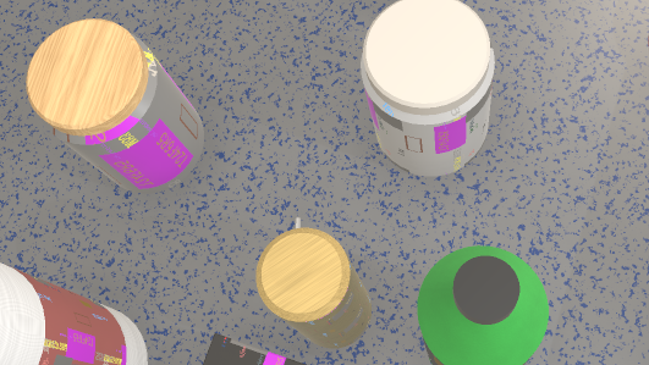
Prompt: Which one is closer up, the can @ (314,287) or pixel (451,172)?
Response: The can @ (314,287), it seems.

Prompt: How far is the can @ (314,287) to pixel (396,133), in mm?
Response: Around 130 mm, point to point.

Prompt: nearer the camera? pixel (363,305) or pixel (267,78)
Response: Pixel (363,305) is nearer.

Prompt: Guess how far pixel (339,55) is from the lens. (Unit: mm)
Response: Roughly 637 mm from the viewpoint.

Prompt: please estimate depth for pixel (396,133)
(Unit: mm)
Response: Approximately 525 mm.

